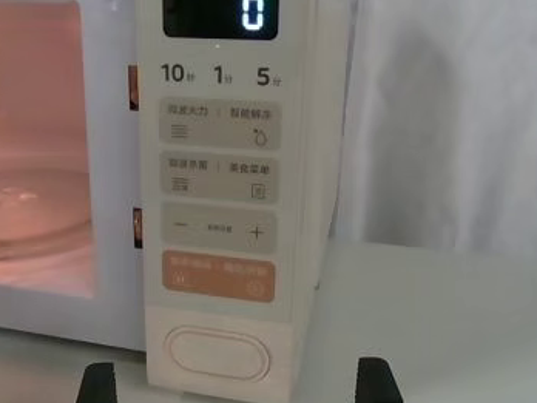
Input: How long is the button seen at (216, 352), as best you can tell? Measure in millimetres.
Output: Roughly 56 mm
